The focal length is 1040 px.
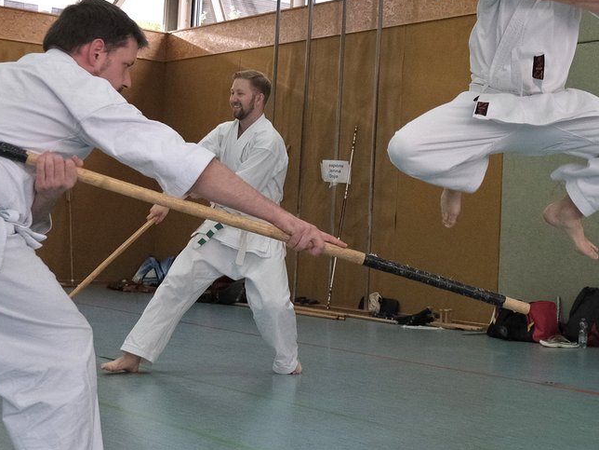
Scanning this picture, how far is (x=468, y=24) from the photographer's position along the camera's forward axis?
10.3 metres

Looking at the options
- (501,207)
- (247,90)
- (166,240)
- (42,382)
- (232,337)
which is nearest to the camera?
(42,382)

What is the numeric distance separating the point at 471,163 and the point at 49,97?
7.25 feet

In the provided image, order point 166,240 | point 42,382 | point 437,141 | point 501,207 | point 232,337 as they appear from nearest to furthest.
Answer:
1. point 42,382
2. point 437,141
3. point 232,337
4. point 501,207
5. point 166,240

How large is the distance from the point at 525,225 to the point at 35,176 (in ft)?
24.6

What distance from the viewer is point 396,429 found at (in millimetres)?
4668

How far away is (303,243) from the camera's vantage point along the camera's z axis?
10.3ft

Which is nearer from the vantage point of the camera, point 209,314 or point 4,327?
point 4,327

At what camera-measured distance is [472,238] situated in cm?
1028

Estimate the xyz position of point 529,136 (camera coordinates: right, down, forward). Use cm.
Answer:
(101, -39, 452)

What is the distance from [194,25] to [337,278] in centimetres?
508

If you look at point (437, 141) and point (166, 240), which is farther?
point (166, 240)

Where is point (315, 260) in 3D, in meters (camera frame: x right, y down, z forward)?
(0.19, 0.41, 12.12)

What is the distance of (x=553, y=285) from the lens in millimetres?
9417

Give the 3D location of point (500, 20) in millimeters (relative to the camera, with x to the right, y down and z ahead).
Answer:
(882, -892, 4481)

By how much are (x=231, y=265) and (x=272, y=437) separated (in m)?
1.93

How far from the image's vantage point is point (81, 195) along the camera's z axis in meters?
13.9

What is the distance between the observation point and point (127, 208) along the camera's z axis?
14.3m

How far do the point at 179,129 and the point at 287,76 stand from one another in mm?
2556

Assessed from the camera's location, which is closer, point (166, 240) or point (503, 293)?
point (503, 293)

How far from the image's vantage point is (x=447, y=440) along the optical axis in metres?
4.45

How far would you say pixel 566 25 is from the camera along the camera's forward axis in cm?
446

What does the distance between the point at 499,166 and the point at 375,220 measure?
5.76 ft
